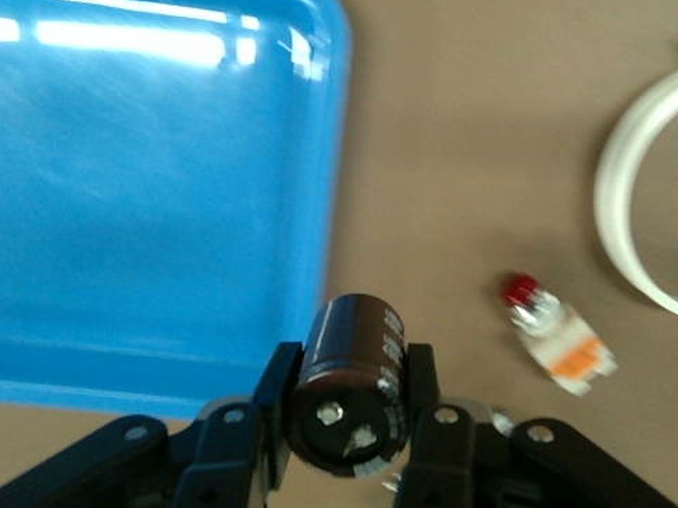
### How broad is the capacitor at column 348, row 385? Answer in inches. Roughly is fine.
About 1 in, judging by the image.

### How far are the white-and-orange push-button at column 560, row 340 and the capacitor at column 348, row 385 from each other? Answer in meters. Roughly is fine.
About 0.23 m apart.

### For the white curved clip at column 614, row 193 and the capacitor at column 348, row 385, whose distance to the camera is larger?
The white curved clip sits farther back.

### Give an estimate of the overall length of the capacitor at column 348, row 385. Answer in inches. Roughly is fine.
About 2 in.

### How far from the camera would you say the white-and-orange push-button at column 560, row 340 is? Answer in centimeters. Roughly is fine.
Its depth is about 32 cm.

